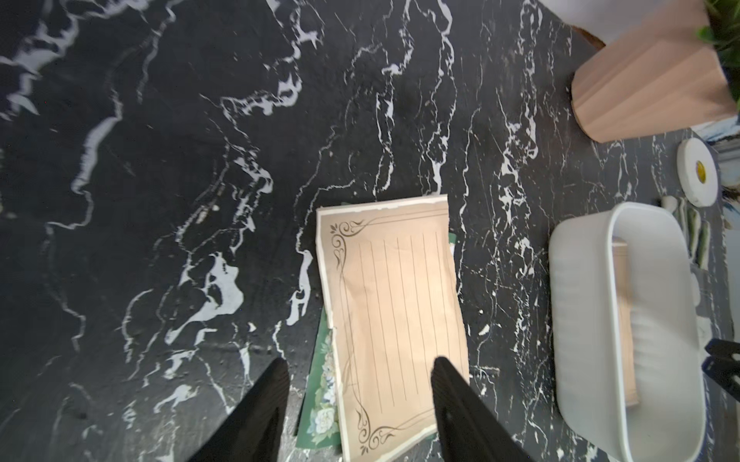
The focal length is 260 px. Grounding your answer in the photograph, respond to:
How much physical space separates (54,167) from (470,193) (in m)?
0.311

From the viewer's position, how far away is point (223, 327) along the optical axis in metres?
0.172

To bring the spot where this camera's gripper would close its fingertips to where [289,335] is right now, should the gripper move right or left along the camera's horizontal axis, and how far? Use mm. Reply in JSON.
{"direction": "left", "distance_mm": 53}

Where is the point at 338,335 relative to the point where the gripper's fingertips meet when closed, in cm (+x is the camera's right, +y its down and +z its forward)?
(-1.8, 2.8, 10.1)

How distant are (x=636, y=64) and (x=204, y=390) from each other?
48.7 centimetres

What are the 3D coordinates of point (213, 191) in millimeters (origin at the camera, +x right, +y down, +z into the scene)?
(-102, -22, 178)

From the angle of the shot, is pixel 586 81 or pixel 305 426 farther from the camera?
pixel 586 81

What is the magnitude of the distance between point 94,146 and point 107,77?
43 mm

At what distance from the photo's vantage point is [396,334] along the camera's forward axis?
217 millimetres

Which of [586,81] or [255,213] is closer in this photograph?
[255,213]

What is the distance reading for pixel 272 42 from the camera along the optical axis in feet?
0.666

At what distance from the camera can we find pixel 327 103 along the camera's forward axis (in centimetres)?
21.6

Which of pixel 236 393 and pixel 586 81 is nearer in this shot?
pixel 236 393

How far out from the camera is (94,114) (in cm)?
15.7

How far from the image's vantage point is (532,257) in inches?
11.56

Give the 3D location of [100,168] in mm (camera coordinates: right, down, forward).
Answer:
(-158, -32, 156)

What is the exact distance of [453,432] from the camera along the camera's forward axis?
0.079 meters

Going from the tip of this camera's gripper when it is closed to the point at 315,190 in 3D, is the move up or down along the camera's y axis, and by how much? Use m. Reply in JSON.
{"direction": "up", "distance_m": 0.077}

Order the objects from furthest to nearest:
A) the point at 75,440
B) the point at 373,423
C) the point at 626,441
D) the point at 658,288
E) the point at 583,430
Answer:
the point at 658,288
the point at 583,430
the point at 626,441
the point at 373,423
the point at 75,440

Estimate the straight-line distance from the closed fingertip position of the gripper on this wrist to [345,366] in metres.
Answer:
0.114

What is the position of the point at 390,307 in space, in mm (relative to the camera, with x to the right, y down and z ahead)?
(24, 63, 216)

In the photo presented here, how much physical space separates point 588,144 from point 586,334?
0.812ft

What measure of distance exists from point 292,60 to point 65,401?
9.78 inches

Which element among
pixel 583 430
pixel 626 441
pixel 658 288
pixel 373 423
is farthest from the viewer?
pixel 658 288

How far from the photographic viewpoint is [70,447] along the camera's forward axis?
139 mm

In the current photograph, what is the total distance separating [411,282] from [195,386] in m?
0.168

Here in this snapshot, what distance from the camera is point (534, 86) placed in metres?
0.324
